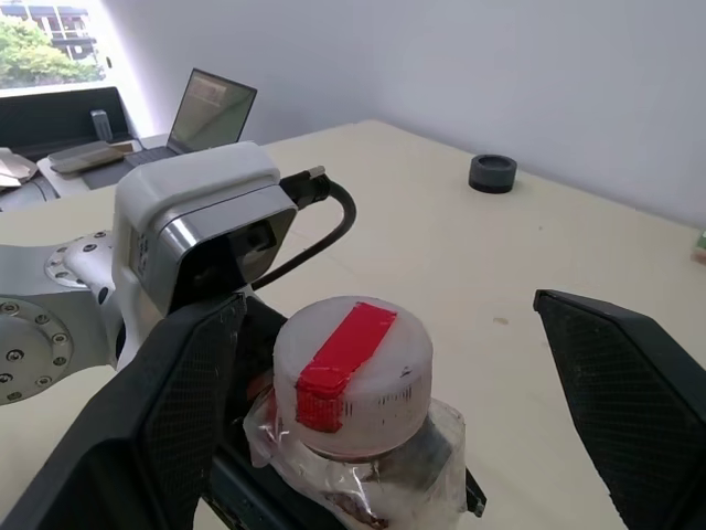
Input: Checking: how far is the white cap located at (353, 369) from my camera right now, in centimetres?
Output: about 9.0 centimetres
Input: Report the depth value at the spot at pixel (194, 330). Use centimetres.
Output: about 7.5 centimetres
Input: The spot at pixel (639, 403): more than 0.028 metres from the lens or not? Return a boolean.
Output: true
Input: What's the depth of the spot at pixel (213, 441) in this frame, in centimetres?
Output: about 7.8 centimetres
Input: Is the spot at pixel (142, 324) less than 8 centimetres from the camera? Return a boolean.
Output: false
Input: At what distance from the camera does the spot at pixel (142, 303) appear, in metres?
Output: about 0.141 metres
